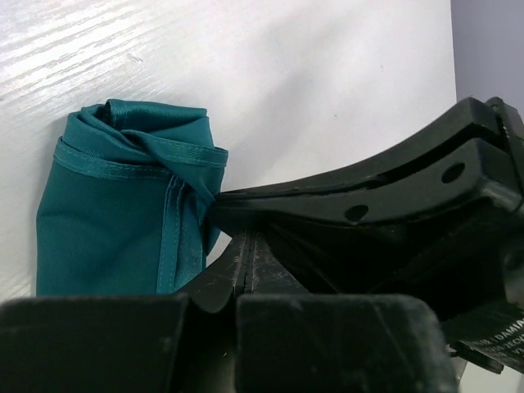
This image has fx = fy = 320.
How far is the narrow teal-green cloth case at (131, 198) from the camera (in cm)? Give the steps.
Real span ≈ 7.3 cm
Endpoints: (43, 197), (213, 199)
Span in pixels = sqrt((213 - 43)^2 + (199 - 197)^2) = 170 px
Depth = focal length * real span / span in pixels = 320 * 7.3 / 170 = 13.7 cm
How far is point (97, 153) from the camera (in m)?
0.13
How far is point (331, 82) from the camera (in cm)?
27.1
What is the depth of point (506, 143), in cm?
9.4
